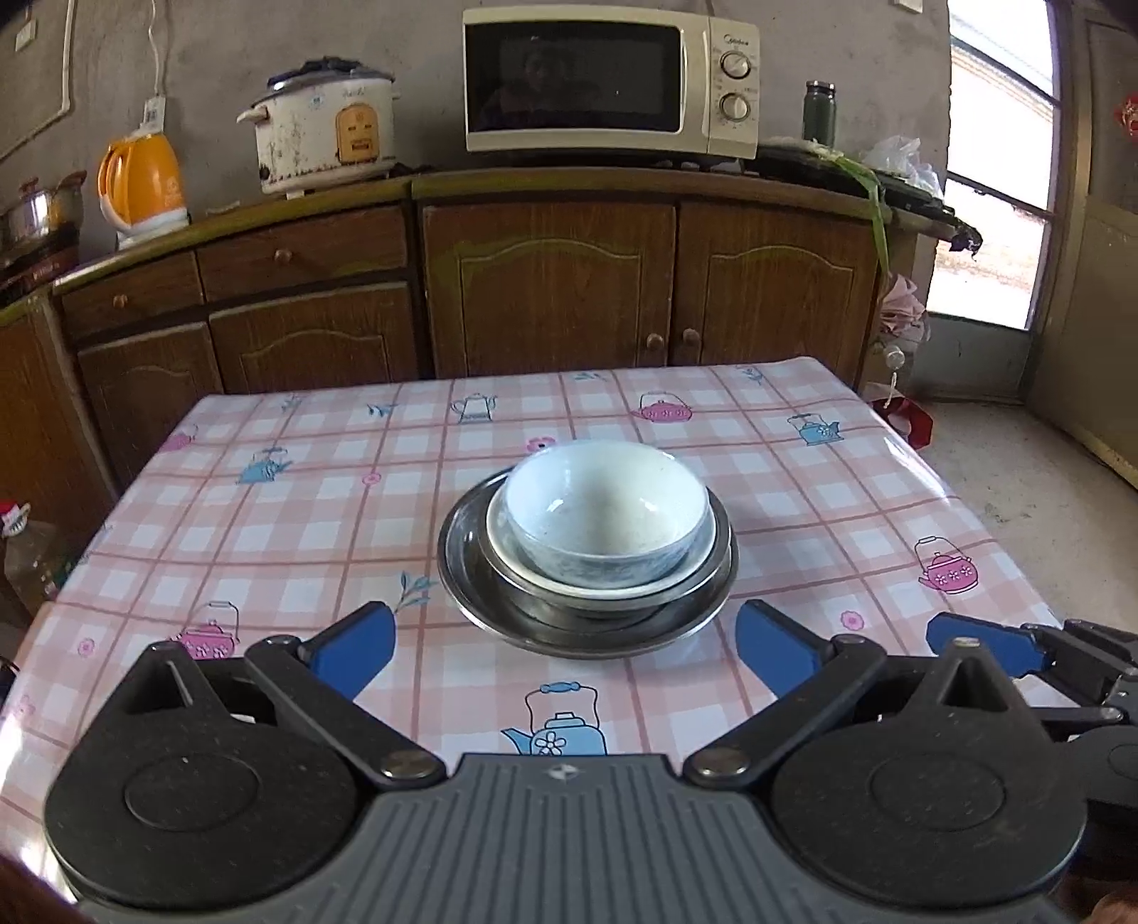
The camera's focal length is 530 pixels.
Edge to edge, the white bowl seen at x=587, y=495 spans 121 millimeters.
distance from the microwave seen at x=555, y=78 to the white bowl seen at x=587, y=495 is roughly 662 millimeters
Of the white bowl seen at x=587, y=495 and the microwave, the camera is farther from the microwave.
